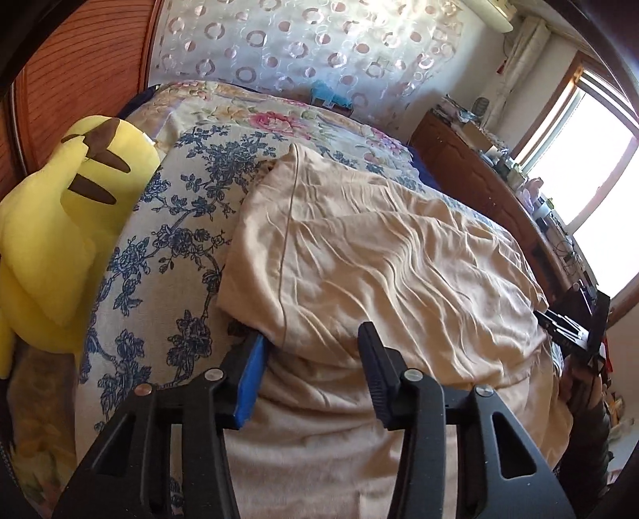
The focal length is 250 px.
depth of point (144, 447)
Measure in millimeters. It's about 40 millimeters away.
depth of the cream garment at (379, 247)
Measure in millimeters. It's about 170 millimeters away.
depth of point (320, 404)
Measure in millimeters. It's about 109 millimeters away.
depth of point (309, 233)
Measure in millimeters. It's about 159 millimeters away.
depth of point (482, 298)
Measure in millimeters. It's about 203 millimeters away.
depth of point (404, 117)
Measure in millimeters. It's about 1761 millimeters away.
